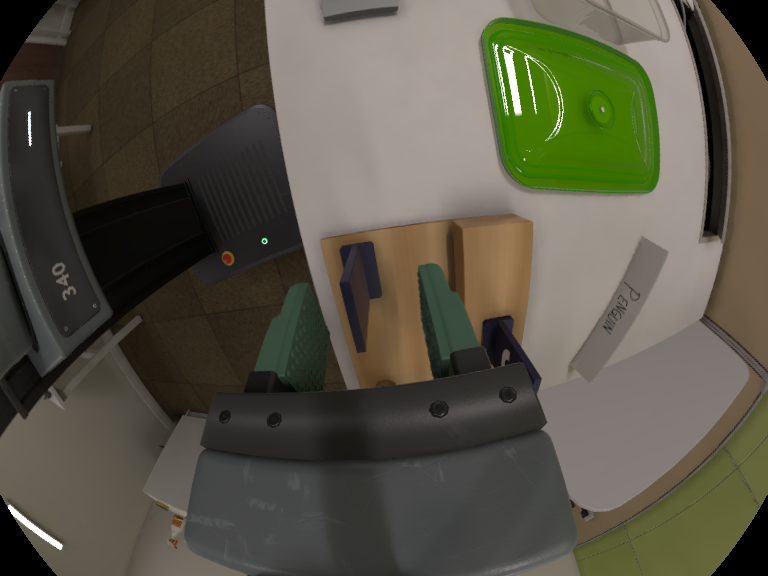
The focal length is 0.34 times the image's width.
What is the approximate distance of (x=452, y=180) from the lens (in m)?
0.20

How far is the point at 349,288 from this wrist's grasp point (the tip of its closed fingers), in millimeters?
19

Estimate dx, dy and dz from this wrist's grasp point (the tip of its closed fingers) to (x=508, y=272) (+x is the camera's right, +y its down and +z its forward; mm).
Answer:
(106, -20, 62)

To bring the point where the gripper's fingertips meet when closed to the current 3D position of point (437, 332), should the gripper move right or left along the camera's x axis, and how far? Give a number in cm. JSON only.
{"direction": "right", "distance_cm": 2.5}

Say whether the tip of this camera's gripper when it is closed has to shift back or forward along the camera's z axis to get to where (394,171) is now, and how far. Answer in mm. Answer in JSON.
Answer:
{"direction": "forward", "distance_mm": 63}

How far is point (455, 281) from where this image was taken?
0.23 meters

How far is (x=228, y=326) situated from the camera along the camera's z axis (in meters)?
1.15

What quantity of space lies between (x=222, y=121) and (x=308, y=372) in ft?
3.68

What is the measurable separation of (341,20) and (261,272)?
103.1 cm

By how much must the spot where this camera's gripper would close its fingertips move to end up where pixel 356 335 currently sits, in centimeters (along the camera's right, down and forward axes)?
(-0.9, 2.1, 2.7)

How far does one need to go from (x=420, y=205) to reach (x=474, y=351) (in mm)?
157

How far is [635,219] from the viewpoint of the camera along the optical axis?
202 millimetres

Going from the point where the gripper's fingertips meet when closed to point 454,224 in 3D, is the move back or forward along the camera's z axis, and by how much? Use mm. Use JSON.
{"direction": "forward", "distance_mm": 67}

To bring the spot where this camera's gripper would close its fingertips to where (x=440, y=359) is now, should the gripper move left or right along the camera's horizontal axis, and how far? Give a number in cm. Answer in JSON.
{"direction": "right", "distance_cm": 2.5}

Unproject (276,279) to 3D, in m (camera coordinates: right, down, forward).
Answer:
(-0.453, -0.036, 1.045)

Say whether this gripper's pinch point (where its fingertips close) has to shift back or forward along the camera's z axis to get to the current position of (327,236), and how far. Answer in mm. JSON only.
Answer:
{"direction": "forward", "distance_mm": 85}

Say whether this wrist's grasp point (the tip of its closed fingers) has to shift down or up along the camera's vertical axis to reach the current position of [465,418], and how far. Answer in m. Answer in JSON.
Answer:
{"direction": "down", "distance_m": 0.023}

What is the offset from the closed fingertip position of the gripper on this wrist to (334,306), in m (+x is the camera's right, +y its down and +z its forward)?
(-0.039, 0.010, 0.114)

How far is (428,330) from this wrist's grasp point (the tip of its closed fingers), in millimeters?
39

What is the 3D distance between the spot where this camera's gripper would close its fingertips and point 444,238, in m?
0.11
